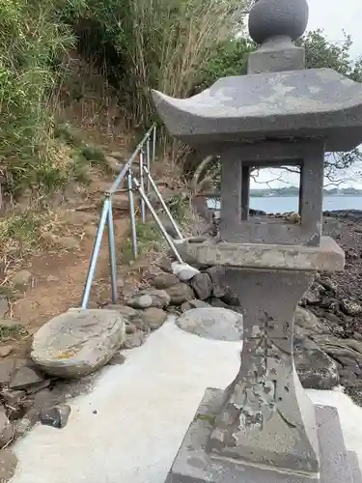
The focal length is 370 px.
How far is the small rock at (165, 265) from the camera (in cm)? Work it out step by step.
Endpoints: (165, 256), (165, 272)
Actual size ~ 14.8 cm
Size in the image = 272 - 256 = 16 px
Distance = focal length * actual size / size in the image = 370 * 14.8 / 16 = 342.2 cm
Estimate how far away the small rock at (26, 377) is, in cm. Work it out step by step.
Endpoints: (8, 385), (42, 374)
Actual size ~ 18.6 cm
Size in the image = sqrt((42 - 8)**2 + (385 - 374)**2) = 36 px
Distance = focal length * actual size / size in the image = 370 * 18.6 / 36 = 191.2 cm
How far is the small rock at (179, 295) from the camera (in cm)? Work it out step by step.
Endpoints: (170, 302), (193, 292)
Actual size ~ 21.9 cm
Size in the image = sqrt((193 - 170)**2 + (302 - 292)**2) = 25 px
Distance = focal length * actual size / size in the image = 370 * 21.9 / 25 = 324.1 cm
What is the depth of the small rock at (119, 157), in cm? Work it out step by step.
Endpoints: (110, 153), (128, 158)
Actual size ~ 25.8 cm
Size in the image = sqrt((128 - 110)**2 + (158 - 153)**2) = 19 px
Distance = focal length * actual size / size in the image = 370 * 25.8 / 19 = 502.4 cm
